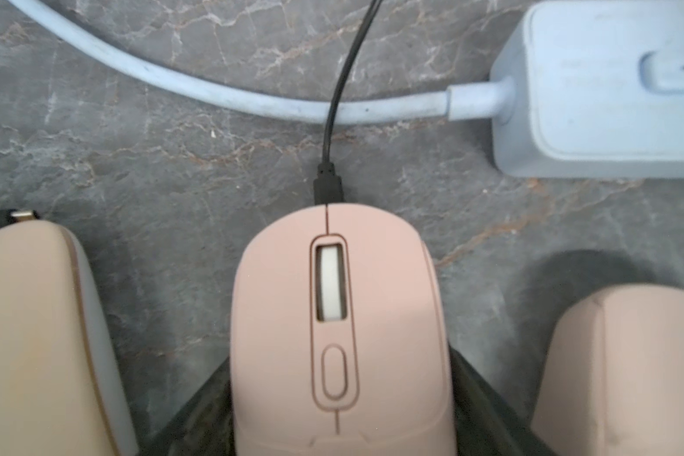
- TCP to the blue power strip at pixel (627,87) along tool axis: 2.0 cm
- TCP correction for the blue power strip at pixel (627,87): 7.6 cm right; 7.7 cm up
